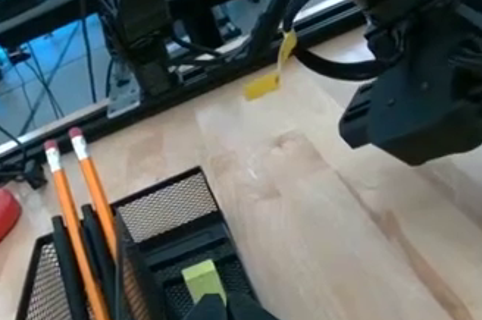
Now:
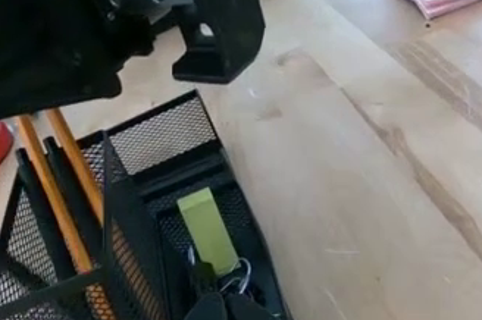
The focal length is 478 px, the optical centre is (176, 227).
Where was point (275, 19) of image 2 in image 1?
[272, 103]
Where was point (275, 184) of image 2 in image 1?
[276, 264]
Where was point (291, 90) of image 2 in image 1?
[289, 171]
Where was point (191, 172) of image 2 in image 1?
[195, 244]
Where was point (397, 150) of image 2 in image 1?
[391, 234]
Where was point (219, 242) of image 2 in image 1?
hidden
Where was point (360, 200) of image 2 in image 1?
[358, 283]
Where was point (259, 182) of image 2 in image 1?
[260, 262]
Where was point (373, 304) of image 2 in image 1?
out of view
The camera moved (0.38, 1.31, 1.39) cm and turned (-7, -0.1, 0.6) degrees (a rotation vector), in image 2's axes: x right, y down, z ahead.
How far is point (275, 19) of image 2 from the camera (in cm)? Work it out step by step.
Same point in image 1: (272, 103)
Lens distortion: small
Corrected for the turn = (272, 103) rotated by (7, 0.1, -0.6) degrees = (275, 37)
Disparity in y = 37 - 19 = 18 px
Pixels from centre = 37 - 227 = -190 px
Depth = (focal length · move down - pixels from centre · move ahead) / disparity = (478 · 1.31 - (-190) · 1.39) / 18 = (626.18 - (-264.1)) / 18 = 890.28 / 18 = 49.5 cm
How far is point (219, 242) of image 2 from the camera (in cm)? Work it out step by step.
Same point in image 1: hidden, so can't triangulate
Estimated depth ≈ 26.4 cm
